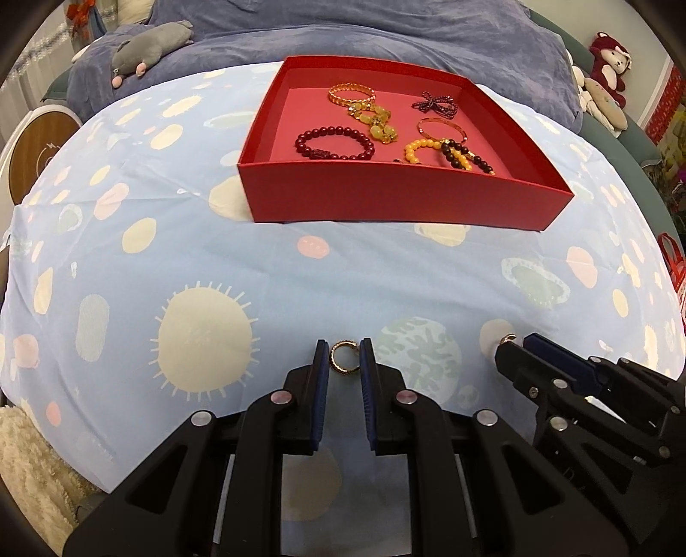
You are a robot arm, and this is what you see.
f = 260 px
Taking depth into account, the point at (291, 380) and the point at (516, 91) are 1148mm apart.
Along the camera's viewing axis, the point at (302, 347) is 130mm out.
In the real scene, the point at (476, 283) and the point at (322, 333) are separated by 103mm, point to point.
For the point at (322, 333) versus the point at (476, 283), closer to the camera is the point at (322, 333).
The camera's distance to the point at (516, 91) comes out to 643mm.
Of the point at (291, 380) and the point at (471, 206), nearest the camera position is the point at (291, 380).
